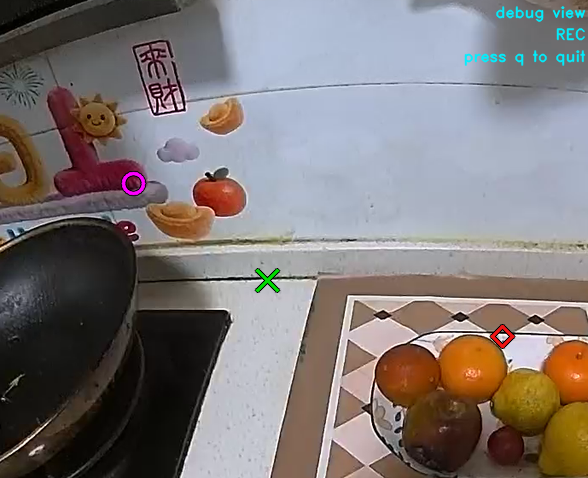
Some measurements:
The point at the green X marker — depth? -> Roughly 632 mm
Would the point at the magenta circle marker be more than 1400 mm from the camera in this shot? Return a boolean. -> False
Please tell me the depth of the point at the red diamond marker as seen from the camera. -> Roughly 471 mm
